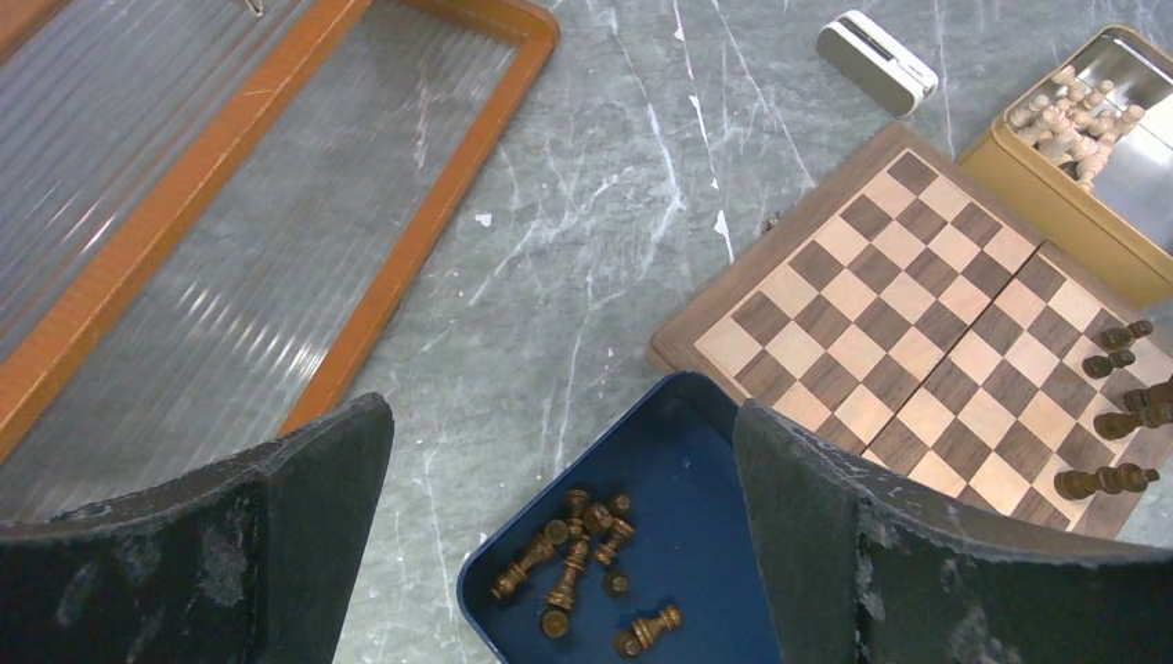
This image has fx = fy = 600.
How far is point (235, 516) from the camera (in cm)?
8.4
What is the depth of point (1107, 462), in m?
0.384
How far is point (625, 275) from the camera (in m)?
0.431
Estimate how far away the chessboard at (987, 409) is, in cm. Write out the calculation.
Actual size ≈ 28.7 cm
Edges: (766, 234), (1124, 518)
Size in pixels = √((1124 − 766)² + (518 − 234)²) = 457 px
Distance = focal length × actual size / size in pixels = 600 × 28.7 / 457 = 37.7 cm
